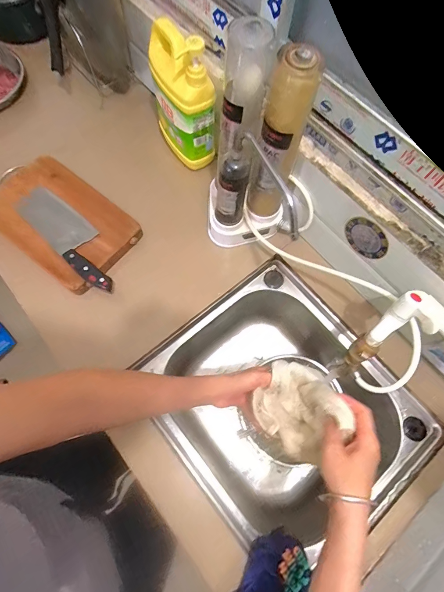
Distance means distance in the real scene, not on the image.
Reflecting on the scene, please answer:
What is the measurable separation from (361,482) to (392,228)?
1.109 feet

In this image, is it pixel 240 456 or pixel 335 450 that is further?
pixel 240 456

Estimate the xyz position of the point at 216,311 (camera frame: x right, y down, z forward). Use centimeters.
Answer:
(-1.1, 2.9, 60.2)

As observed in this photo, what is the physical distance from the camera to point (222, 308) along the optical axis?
1.998 ft

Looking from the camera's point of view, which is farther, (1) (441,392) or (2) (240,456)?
(2) (240,456)

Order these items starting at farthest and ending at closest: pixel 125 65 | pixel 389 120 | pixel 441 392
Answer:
pixel 125 65 → pixel 441 392 → pixel 389 120

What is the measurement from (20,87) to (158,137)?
0.34 meters

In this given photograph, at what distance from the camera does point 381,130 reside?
0.42 meters

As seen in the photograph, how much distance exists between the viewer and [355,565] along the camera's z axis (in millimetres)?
311

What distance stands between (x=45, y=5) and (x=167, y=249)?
50.4 centimetres

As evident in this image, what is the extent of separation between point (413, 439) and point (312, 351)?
259 mm

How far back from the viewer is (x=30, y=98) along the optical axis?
74.9 centimetres

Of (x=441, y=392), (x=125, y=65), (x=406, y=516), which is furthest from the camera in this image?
(x=125, y=65)

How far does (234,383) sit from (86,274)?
1.028 ft

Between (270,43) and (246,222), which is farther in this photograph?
(246,222)

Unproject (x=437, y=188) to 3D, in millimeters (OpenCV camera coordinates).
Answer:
(286, -143, 414)

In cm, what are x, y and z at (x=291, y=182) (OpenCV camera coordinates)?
(12.2, -20.0, 54.9)

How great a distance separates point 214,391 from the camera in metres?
0.49

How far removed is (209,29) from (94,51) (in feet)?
0.95

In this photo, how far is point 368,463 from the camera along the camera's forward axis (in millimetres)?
366

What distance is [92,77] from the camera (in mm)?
689

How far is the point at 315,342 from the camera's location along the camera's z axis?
2.435 ft

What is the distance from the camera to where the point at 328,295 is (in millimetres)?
612
